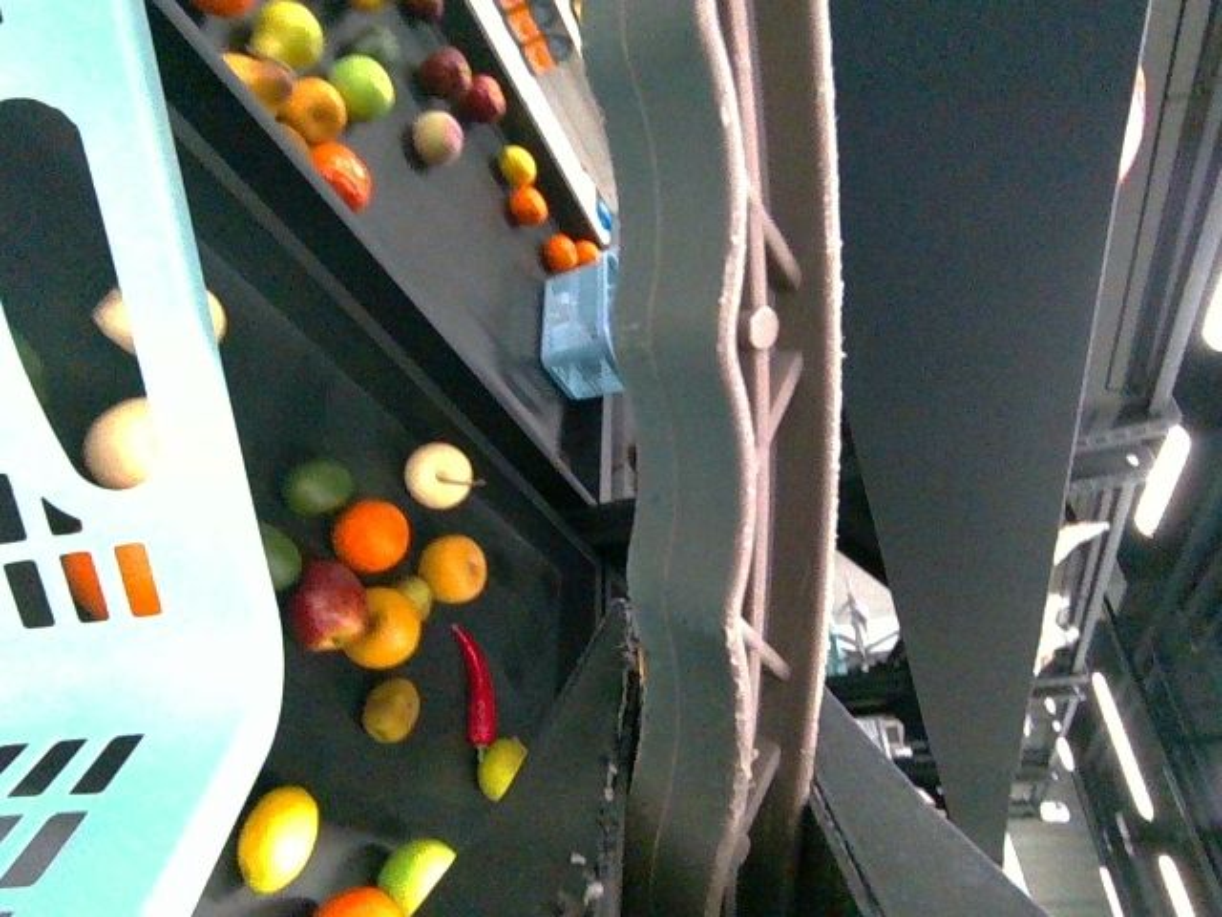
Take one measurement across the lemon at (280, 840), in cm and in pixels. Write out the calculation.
Physical span ~ 5.9 cm
Endpoints: (245, 823), (309, 855)
Span in the image = sqrt((309 - 245)**2 + (855 - 823)**2) = 72 px
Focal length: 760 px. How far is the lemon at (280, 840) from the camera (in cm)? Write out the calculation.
Depth = focal length * physical span / span in the image = 760 * 5.9 / 72 = 62.3 cm
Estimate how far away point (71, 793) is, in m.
0.210
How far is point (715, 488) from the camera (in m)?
0.064
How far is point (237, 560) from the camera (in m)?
0.241
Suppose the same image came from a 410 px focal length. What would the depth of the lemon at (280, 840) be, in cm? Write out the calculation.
Depth = focal length * physical span / span in the image = 410 * 5.9 / 72 = 33.6 cm
